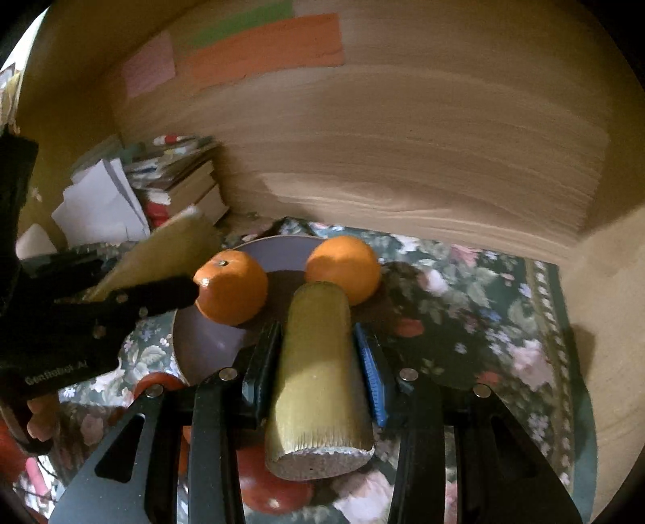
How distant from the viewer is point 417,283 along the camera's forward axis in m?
0.24

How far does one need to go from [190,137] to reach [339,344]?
1.150 feet

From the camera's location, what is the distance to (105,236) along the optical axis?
28.9 cm

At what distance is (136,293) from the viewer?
0.10 meters

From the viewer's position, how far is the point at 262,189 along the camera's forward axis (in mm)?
330

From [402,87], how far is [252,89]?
0.17 meters

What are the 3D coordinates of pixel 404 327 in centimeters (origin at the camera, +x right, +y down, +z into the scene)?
(7.8, 5.2, 20.3)

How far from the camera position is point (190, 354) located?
18.2 cm

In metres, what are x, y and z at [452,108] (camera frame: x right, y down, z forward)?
(0.130, -0.152, 0.175)

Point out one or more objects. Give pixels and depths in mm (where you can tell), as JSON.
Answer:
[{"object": "plate", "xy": [278, 246], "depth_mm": 271}, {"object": "floral cloth", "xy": [484, 323], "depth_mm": 197}, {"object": "red fruit", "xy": [274, 488]}]

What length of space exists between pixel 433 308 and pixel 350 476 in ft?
0.53

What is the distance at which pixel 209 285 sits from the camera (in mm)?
183

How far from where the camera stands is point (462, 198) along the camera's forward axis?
23.4 cm

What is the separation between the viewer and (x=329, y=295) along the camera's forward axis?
0.13 meters

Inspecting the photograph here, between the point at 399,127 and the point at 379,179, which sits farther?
the point at 379,179

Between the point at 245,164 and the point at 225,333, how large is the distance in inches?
8.84

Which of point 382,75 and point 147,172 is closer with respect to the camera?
point 382,75

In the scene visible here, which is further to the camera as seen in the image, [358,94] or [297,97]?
[297,97]
